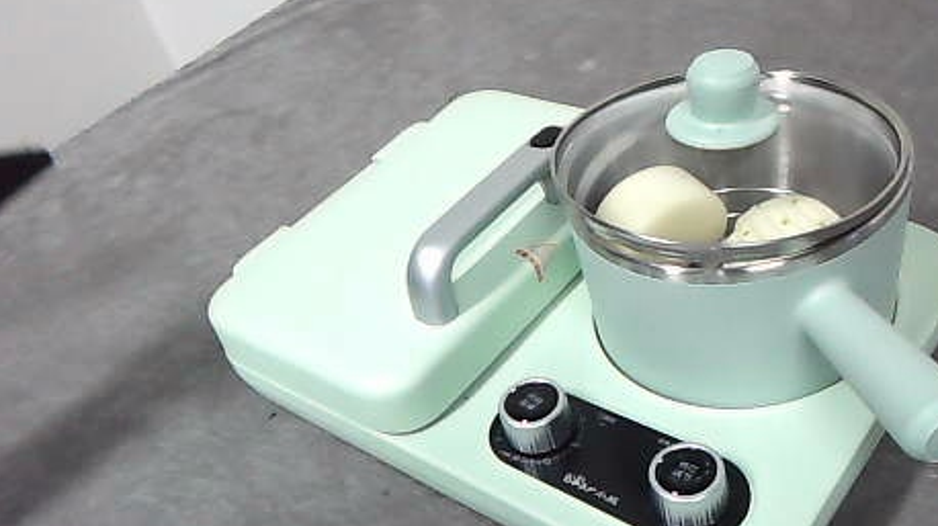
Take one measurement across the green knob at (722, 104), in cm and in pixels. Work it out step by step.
Physical span ≈ 4.3 cm
Endpoints: (722, 50), (722, 148)
Span in pixels = 148 − 50 = 98 px
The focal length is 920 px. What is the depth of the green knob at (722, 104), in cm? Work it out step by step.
Distance from the camera = focal length × physical span ÷ span in pixels = 920 × 4.3 ÷ 98 = 40.4 cm
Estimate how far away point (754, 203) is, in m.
0.462
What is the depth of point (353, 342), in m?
0.469
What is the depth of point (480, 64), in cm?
85.2
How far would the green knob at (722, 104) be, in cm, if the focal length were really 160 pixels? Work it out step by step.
Distance from the camera = focal length × physical span ÷ span in pixels = 160 × 4.3 ÷ 98 = 7.0 cm
